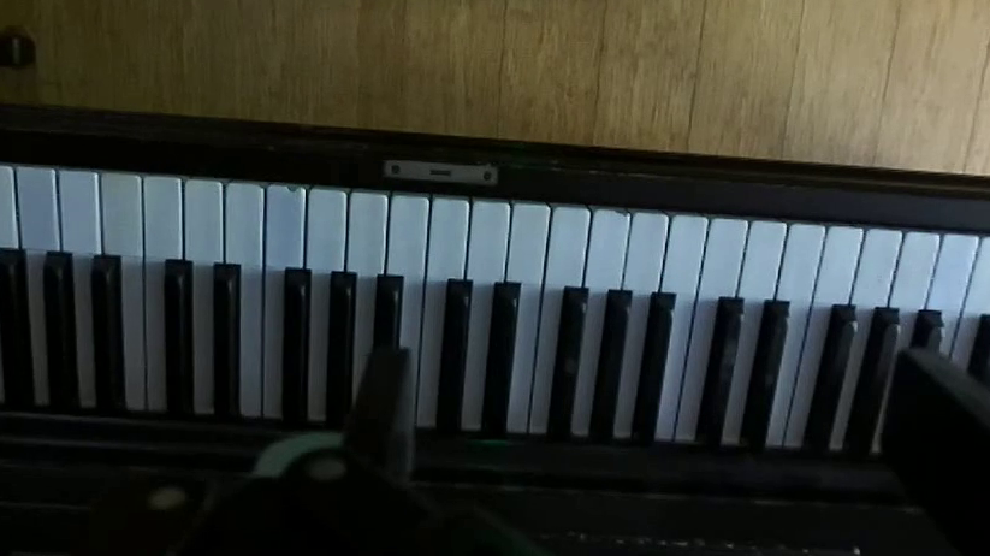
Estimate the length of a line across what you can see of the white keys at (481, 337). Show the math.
Real span ≈ 14.5 cm
Edges: (475, 429), (491, 201)
Span in pixels = sqrt((491 - 475)^2 + (429 - 201)^2) = 229 px
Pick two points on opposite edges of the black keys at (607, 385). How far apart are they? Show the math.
Real span ≈ 9.7 cm
Edges: (600, 438), (620, 290)
Span in pixels = sqrt((620 - 600)^2 + (438 - 290)^2) = 149 px
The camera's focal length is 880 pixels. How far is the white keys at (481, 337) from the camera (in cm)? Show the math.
Depth = focal length * real span / span in pixels = 880 * 14.5 / 229 = 55.7 cm
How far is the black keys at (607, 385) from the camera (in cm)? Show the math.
Depth = focal length * real span / span in pixels = 880 * 9.7 / 149 = 57.3 cm
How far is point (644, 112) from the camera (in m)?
1.284
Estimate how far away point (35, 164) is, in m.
0.505
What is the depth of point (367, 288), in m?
0.530
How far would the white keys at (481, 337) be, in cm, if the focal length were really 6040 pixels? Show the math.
Depth = focal length * real span / span in pixels = 6040 * 14.5 / 229 = 382.4 cm
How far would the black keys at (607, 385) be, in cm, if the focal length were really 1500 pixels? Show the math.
Depth = focal length * real span / span in pixels = 1500 * 9.7 / 149 = 97.7 cm
